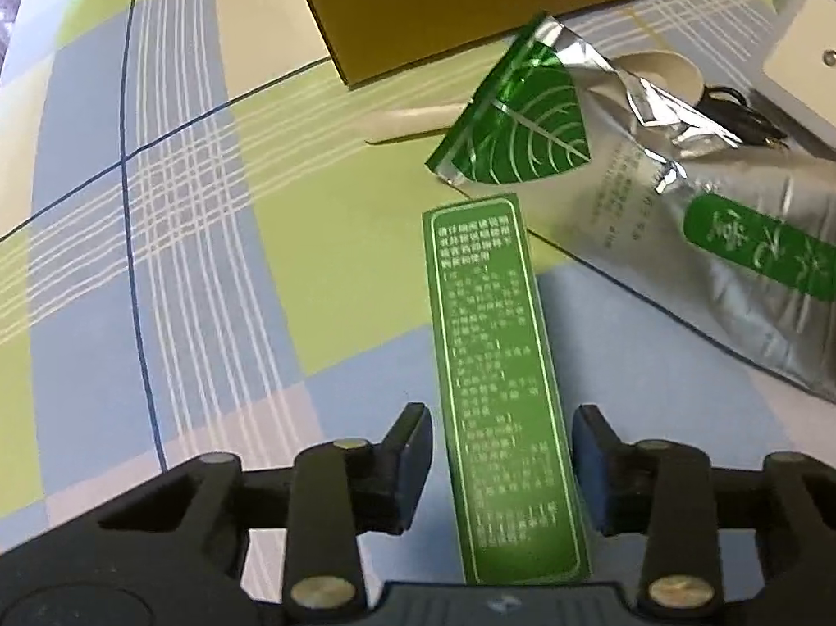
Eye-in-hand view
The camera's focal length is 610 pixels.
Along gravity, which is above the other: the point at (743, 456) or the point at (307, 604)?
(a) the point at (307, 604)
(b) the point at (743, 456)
a
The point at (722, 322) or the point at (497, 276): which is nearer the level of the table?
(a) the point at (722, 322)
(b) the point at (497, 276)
a
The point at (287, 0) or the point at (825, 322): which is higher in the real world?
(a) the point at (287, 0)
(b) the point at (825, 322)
b
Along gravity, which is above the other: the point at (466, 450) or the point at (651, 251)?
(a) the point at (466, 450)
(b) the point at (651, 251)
a
